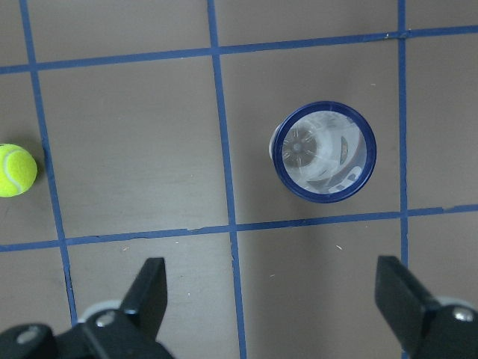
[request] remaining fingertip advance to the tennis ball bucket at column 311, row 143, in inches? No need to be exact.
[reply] 13 inches.
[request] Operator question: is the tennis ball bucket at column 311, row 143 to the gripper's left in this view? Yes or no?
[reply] No.
